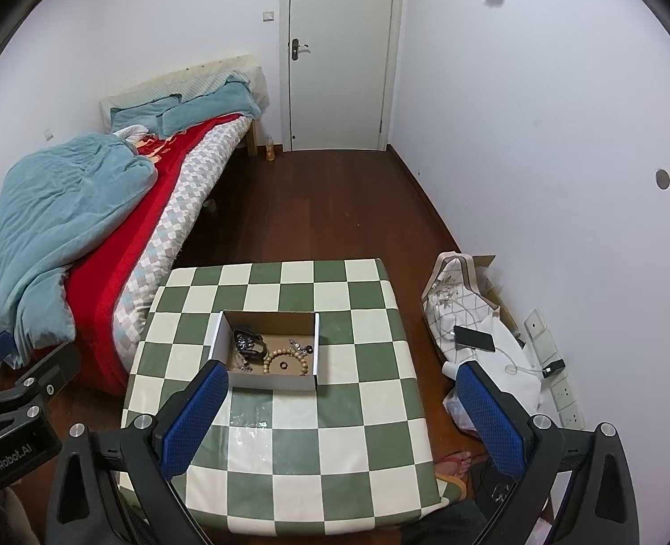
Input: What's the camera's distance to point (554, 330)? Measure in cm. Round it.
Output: 63 cm
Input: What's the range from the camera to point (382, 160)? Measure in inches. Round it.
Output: 86 in
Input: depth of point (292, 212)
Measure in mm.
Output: 1567 mm
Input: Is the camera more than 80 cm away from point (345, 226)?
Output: Yes
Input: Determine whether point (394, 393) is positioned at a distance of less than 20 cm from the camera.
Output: No
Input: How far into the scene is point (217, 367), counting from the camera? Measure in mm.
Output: 98 mm
